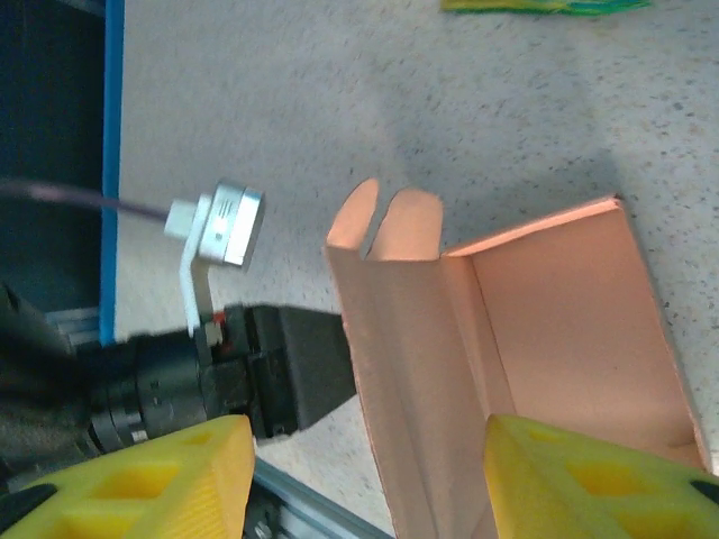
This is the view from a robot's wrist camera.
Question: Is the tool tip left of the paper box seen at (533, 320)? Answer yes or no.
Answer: yes

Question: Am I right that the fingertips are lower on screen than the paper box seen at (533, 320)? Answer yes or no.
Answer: yes

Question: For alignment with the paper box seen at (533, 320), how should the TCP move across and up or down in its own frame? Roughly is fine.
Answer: right 11 cm, then down 8 cm

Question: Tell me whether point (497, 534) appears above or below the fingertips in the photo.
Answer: below

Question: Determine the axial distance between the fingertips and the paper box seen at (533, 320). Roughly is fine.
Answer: 18 cm

